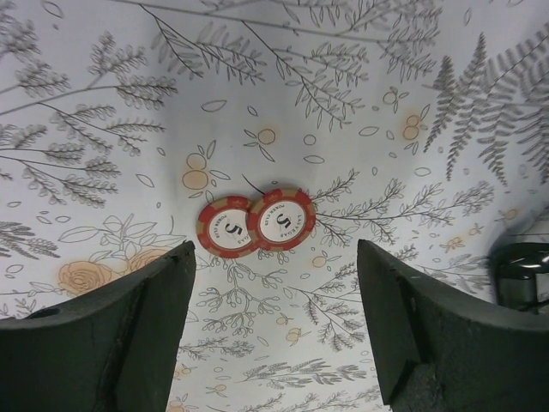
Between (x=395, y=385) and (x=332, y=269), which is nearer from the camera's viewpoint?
(x=395, y=385)

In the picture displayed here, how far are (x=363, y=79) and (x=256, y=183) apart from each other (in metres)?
0.07

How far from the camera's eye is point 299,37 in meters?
0.15

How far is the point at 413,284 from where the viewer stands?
0.09m

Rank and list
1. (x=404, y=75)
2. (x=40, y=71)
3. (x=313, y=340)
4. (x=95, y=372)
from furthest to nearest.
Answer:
1. (x=313, y=340)
2. (x=404, y=75)
3. (x=40, y=71)
4. (x=95, y=372)

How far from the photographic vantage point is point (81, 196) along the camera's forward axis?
0.541 feet

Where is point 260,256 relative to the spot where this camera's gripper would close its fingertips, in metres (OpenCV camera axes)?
(-0.010, 0.010, 0.054)

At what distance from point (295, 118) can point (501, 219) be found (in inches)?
6.40

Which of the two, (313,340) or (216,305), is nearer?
(216,305)

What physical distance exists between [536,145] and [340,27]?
14.4 cm

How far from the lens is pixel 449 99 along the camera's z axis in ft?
0.57

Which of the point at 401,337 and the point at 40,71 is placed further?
the point at 40,71

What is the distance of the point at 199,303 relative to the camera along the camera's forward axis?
213 mm

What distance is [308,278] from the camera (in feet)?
0.72

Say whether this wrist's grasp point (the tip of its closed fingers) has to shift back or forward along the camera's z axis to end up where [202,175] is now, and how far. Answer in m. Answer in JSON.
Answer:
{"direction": "forward", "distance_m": 0.022}

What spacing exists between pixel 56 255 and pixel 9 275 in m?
0.03

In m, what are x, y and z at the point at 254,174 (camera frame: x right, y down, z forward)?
(-0.013, -0.017, 0.176)

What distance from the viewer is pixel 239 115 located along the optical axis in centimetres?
16.0

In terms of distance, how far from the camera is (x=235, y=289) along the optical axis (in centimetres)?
21.3

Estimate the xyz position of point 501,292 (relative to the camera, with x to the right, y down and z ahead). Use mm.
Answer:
(161, 62, 242)

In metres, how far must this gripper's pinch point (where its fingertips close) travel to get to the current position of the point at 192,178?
0.06

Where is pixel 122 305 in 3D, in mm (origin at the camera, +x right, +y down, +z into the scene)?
(-38, 24, 81)

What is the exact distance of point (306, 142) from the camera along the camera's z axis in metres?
0.17

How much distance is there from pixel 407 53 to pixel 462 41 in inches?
1.12

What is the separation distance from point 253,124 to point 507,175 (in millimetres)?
162

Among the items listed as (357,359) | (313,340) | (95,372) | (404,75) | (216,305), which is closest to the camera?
(95,372)

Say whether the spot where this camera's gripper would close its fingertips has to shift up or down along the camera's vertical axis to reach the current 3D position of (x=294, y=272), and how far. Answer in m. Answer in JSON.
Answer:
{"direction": "down", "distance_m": 0.022}
